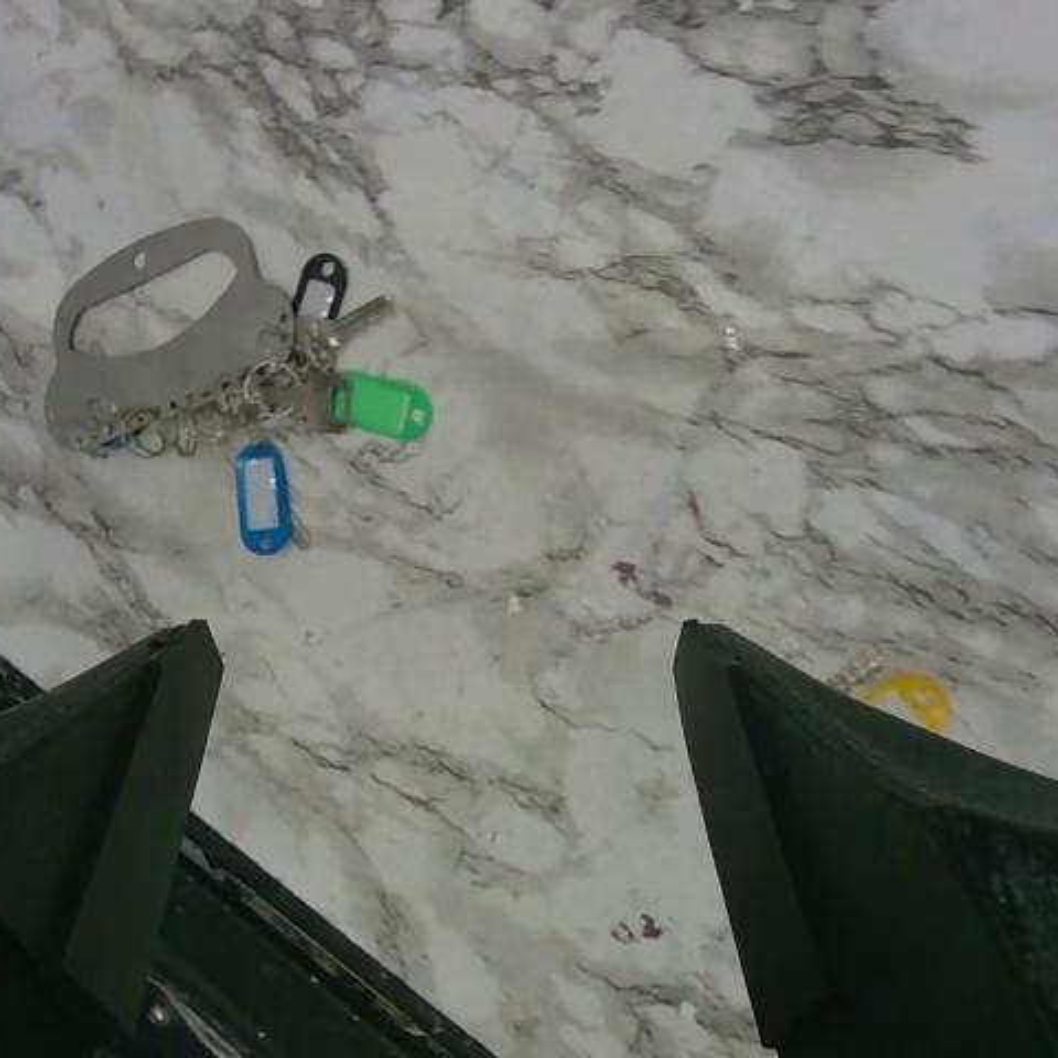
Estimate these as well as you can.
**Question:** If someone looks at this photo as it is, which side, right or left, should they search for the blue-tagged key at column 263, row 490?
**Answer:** left

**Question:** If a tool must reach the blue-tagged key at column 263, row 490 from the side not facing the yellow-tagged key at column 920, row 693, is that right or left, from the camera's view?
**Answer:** left

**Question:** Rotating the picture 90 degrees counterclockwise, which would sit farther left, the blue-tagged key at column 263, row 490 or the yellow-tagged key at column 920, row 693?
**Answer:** the blue-tagged key

